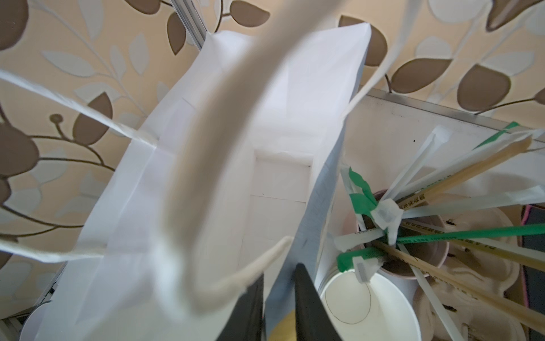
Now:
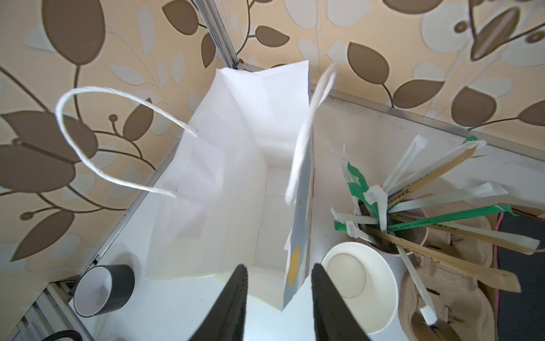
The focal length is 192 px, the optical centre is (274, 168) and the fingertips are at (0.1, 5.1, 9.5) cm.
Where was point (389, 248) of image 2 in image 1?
[398, 261]
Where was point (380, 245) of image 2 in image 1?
[386, 258]
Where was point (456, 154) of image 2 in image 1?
[494, 149]
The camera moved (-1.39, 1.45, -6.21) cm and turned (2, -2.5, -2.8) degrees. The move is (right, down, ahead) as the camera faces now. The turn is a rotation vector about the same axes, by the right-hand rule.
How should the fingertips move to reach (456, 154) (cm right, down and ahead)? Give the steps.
Same point in image 1: (494, 149)
Lens distortion: small
Corrected for the turn = (494, 149) rotated by (-2, 2.5, 2.8) degrees = (514, 166)
Shift in x = 514 - 456 = 58 px
Pixels from centre = 514 - 274 = 240 px
Depth = (focal length * move right - pixels from centre * move ahead) / shift = (192 * (-1.39) - 240 * (-6.21)) / 58 = (-266.88 - (-1490.4)) / 58 = 1223.52 / 58 = 21.1 cm
Right of the camera = (x - centre x) * depth / focal length = (456 - 274) * 21.1 / 192 = 20.0 cm
Down from the camera = (y - centre y) * depth / focal length = (154 - 168) * 21.1 / 192 = -1.5 cm
From the fingertips = (right, down, depth) - fingertips = (20.0, -1.5, 21.1) - (0.1, 5.1, 9.5) = (19.9, -6.6, 11.6) cm
If I closed now, would that point be between the fingertips? no
